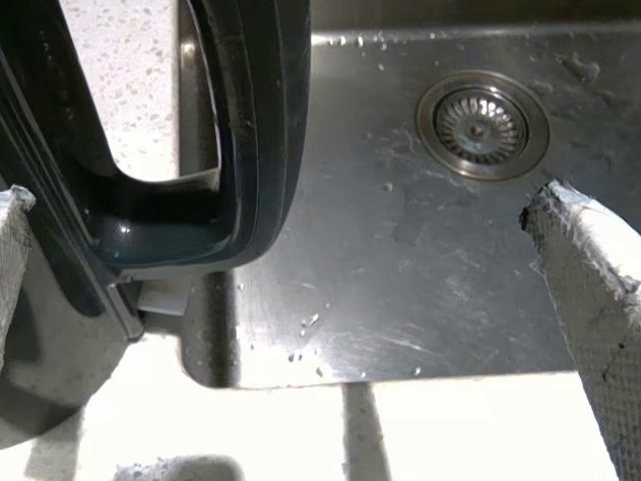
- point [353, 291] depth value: 53.2 centimetres
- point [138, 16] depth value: 34.5 centimetres
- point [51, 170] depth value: 15.0 centimetres
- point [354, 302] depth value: 52.8 centimetres
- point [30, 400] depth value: 21.5 centimetres
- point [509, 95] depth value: 63.1 centimetres
